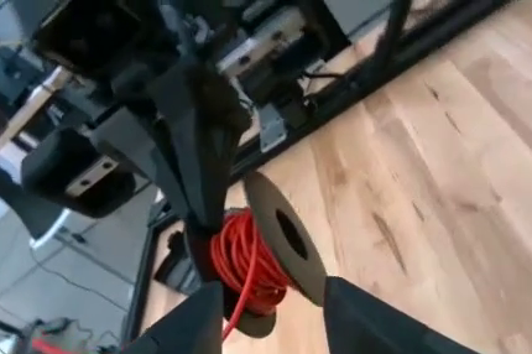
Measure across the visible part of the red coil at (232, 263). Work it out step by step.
True span: about 3.9 cm
Edges: (218, 236), (259, 313)
Span in the image = sqrt((259 - 218)^2 + (313 - 236)^2) = 87 px
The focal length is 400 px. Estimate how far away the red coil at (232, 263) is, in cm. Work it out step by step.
Depth = focal length * true span / span in the image = 400 * 3.9 / 87 = 17.9 cm
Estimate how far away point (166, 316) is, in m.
0.08
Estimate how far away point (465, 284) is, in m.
0.37
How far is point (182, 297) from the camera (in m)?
0.66
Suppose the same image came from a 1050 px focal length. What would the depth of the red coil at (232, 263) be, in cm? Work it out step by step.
Depth = focal length * true span / span in the image = 1050 * 3.9 / 87 = 47.1 cm
